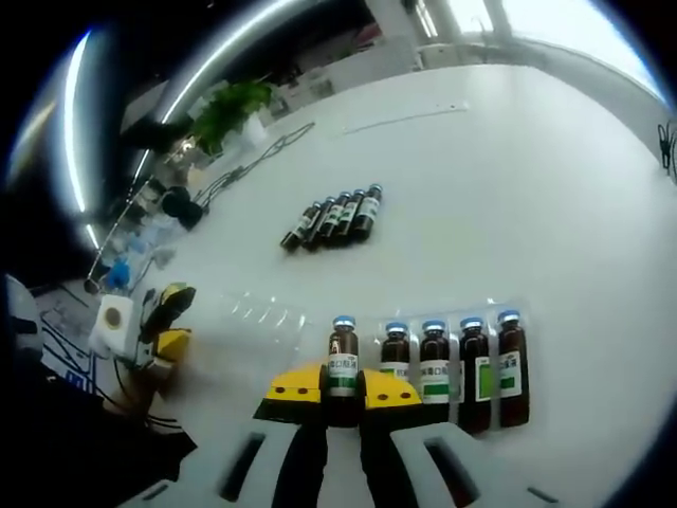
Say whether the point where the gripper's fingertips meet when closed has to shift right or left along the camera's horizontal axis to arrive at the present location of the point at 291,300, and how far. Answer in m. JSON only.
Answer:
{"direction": "left", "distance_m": 0.068}

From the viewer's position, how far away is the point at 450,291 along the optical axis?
148 mm

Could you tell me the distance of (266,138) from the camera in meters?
0.778

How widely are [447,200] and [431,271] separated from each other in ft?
0.269

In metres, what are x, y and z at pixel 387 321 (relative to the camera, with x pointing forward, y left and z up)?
(0.156, -0.027, -0.045)

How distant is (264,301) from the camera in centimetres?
22.2

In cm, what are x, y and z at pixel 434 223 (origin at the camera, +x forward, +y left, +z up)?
(18.9, -7.5, 3.2)

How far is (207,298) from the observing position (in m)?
0.276

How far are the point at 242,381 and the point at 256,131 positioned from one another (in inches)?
34.88

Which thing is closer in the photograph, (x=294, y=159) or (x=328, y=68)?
(x=294, y=159)

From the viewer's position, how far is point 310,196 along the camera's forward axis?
0.308 meters

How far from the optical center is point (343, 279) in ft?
0.641

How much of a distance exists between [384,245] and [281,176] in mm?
313

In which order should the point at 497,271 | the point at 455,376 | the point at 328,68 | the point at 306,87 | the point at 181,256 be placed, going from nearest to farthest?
the point at 455,376, the point at 497,271, the point at 181,256, the point at 328,68, the point at 306,87

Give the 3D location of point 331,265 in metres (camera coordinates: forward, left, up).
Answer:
(0.212, 0.018, -0.005)

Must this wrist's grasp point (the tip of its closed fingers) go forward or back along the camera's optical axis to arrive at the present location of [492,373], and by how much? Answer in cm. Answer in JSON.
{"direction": "back", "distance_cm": 3.1}

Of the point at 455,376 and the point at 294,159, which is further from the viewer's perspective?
the point at 294,159

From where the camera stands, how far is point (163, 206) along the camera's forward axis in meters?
0.452

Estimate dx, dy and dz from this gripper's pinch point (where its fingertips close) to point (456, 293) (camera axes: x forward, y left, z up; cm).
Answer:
(1.7, -6.4, 3.1)

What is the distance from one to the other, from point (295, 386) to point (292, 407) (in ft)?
0.043

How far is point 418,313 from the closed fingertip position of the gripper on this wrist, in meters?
0.046

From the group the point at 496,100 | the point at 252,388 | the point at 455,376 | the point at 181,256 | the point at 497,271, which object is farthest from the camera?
the point at 181,256

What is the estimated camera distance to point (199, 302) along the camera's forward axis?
0.283 meters

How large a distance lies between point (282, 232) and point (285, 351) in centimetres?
16.1

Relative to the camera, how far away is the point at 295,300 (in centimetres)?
20.5

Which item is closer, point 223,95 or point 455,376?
point 455,376
